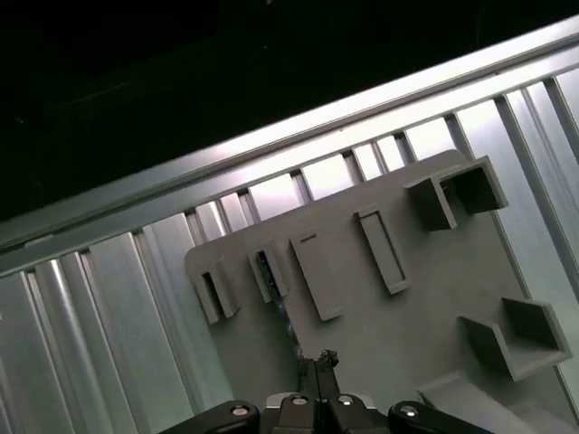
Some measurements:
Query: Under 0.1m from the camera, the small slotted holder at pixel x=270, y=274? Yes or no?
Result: No.
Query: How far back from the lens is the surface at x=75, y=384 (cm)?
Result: Roughly 24.2cm.
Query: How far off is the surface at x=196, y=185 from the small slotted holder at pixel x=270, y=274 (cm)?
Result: Roughly 8.4cm.
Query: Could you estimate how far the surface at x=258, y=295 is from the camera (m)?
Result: Roughly 0.242m.
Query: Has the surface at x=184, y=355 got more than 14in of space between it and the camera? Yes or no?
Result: No.
